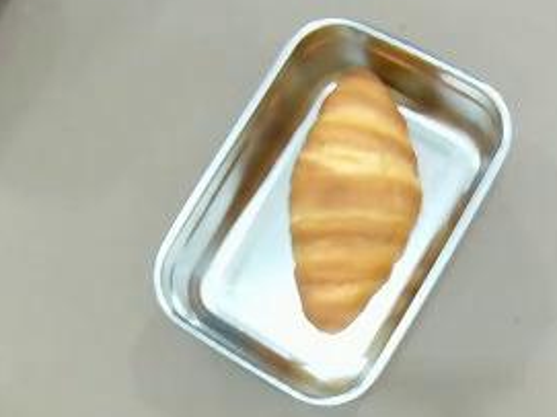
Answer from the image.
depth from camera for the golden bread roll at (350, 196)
It's roughly 37.8 cm from the lens.
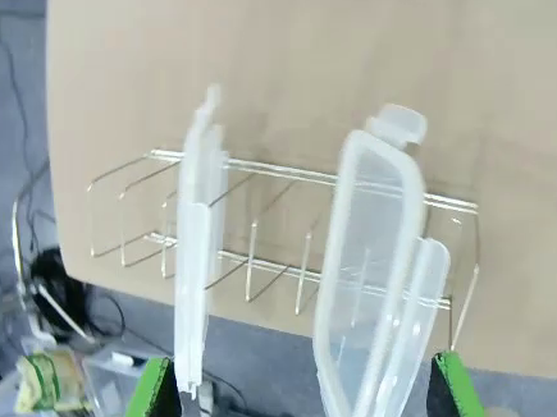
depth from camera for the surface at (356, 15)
It's roughly 32.9 cm from the lens.
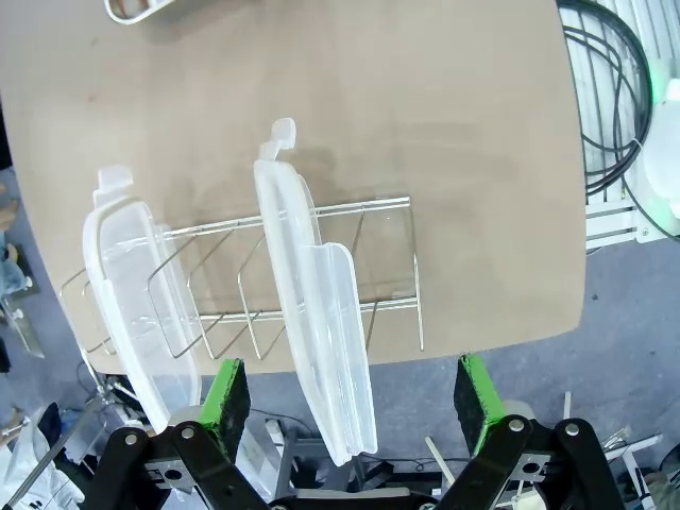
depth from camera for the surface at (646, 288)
It's roughly 115.1 cm from the lens.
